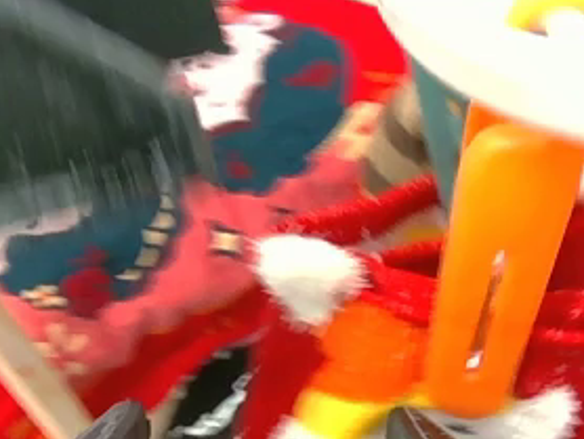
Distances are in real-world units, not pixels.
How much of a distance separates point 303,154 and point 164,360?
0.613 feet

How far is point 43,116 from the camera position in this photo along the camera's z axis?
93 millimetres

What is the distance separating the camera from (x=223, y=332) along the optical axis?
614mm

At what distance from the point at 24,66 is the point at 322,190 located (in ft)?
1.80

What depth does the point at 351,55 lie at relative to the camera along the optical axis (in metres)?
0.66

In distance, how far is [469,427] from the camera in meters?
0.17

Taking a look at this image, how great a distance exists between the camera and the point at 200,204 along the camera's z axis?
59.1 cm

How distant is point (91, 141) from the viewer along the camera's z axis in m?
0.10

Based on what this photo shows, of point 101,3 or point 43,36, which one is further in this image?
point 101,3

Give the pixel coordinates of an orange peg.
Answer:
[492,288]

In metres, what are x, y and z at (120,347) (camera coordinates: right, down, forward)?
(-0.118, 0.088, 0.557)

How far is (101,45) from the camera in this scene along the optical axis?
95 millimetres

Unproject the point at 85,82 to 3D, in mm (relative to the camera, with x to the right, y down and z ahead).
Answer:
(-23, -15, 93)

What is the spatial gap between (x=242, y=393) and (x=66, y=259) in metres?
0.17

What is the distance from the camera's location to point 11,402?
50.8 centimetres

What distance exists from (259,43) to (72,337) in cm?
27.7
